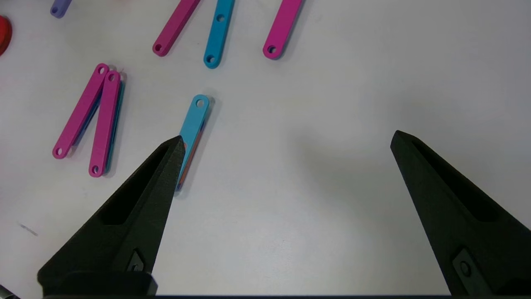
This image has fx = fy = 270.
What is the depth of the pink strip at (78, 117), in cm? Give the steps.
Physical span ≈ 12.8 cm
Edges: (57, 158), (106, 65)
Apparent span = sqrt((106 - 57)^2 + (158 - 65)^2) = 105 px
Depth = focal length * physical span / apparent span = 270 * 12.8 / 105 = 32.9 cm
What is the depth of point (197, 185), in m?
0.292
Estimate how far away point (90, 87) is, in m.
0.330
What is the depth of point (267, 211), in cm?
27.0
